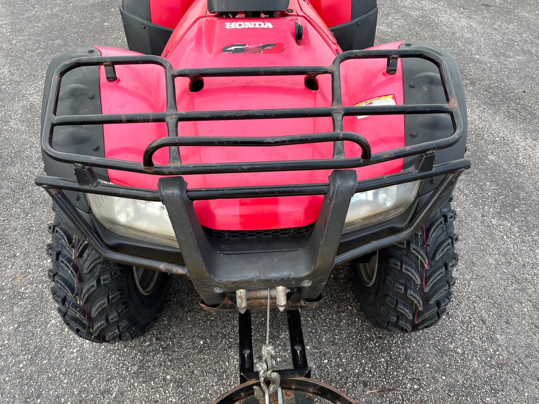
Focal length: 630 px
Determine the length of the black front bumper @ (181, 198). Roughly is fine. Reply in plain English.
around 0.9 meters

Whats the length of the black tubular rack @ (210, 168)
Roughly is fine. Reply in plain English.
Somewhere around 0.9 meters.

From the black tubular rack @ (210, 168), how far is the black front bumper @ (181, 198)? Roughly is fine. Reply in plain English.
The distance is about 0.1 meters.

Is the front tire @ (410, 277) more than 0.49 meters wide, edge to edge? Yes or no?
no

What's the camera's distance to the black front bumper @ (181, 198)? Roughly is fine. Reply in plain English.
1.3 meters, roughly.

